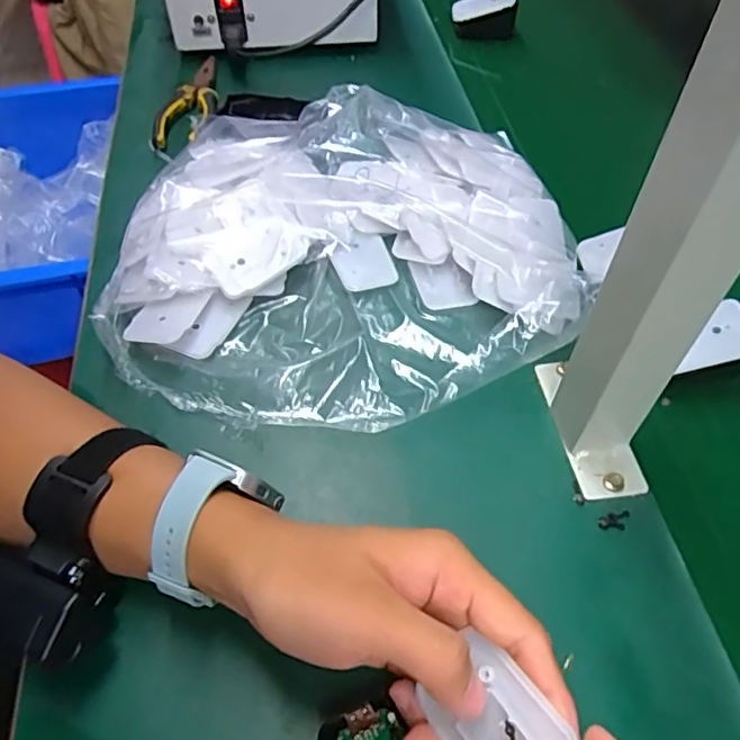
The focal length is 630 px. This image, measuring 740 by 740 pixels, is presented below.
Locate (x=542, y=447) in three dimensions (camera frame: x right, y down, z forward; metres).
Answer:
(0.105, 0.047, 0.383)

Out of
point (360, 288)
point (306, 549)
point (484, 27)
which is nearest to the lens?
point (306, 549)

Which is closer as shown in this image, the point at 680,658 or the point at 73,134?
the point at 680,658

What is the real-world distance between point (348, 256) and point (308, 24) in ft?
1.058

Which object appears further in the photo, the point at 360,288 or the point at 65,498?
the point at 360,288

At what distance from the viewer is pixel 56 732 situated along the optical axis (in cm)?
29.3

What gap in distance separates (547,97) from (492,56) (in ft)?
0.262

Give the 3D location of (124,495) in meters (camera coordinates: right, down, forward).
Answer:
(-0.114, 0.058, 0.292)

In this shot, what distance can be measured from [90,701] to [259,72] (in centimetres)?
60.0

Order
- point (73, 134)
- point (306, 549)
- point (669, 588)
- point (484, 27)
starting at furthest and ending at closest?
point (73, 134) → point (484, 27) → point (669, 588) → point (306, 549)

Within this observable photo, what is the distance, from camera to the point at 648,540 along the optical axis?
13.84 inches

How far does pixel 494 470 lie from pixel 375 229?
0.217 meters

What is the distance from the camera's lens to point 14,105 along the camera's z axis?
0.853 metres

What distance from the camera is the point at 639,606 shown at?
328 millimetres

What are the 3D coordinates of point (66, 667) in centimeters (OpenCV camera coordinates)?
(-15.0, 14.8, 31.2)

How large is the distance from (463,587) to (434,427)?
15.4 centimetres

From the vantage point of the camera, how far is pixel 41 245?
2.319 feet

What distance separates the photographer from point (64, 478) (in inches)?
11.60

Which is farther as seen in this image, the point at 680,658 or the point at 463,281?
the point at 463,281

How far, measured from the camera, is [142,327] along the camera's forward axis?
42.1cm

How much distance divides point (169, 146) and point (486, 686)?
1.674 ft

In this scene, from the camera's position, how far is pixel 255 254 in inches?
17.69

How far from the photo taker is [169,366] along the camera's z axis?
1.358 ft
